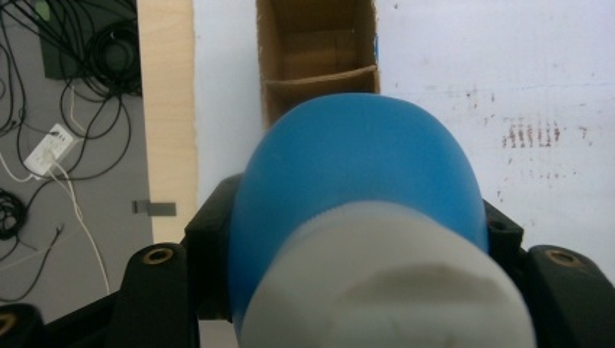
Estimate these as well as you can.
Verify: width of the power strip at (51, 145) > 6.2 inches? No.
How far from the camera would you say the power strip at (51, 145) is? Use a full sentence. Seen from the camera, the power strip at (51, 145) lies at a depth of 46.1 inches.
